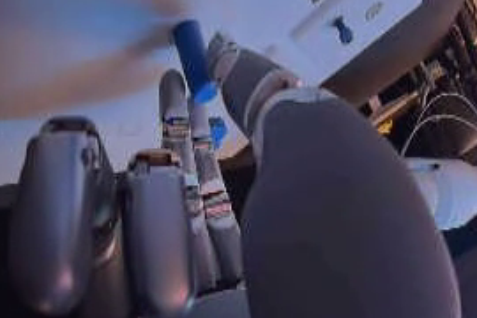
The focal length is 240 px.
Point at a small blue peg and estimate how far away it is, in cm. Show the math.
Pixel: (193, 53)
Opposite edges: (182, 21), (206, 100)
Apparent size = sqrt((206 - 182)^2 + (100 - 21)^2) = 83 px
Physical size: about 4.2 cm
Depth = focal length * physical size / apparent size = 240 * 4.2 / 83 = 12.1 cm
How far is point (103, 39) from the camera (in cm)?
11.1
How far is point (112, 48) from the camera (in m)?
0.119
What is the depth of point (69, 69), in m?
0.110
